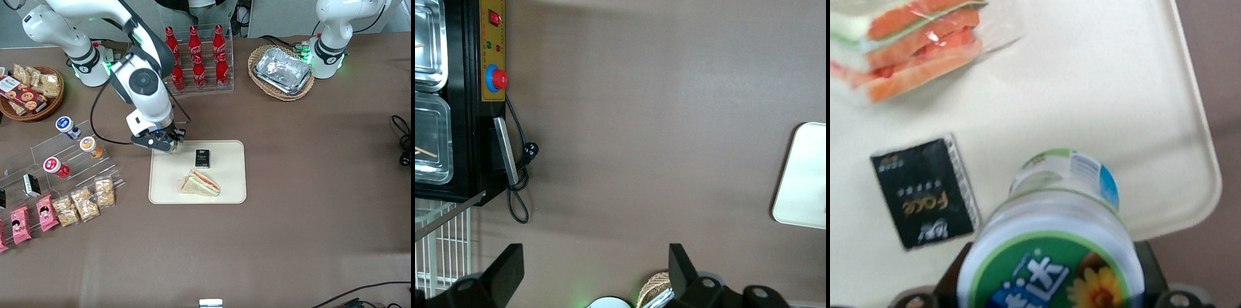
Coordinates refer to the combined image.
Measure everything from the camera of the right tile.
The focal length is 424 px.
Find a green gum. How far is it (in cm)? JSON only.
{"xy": [1048, 294], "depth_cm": 12.3}
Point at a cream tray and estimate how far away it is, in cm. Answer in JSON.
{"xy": [1094, 2], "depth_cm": 30.2}
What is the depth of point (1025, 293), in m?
0.122
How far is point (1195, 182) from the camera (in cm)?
32.2
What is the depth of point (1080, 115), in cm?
31.5
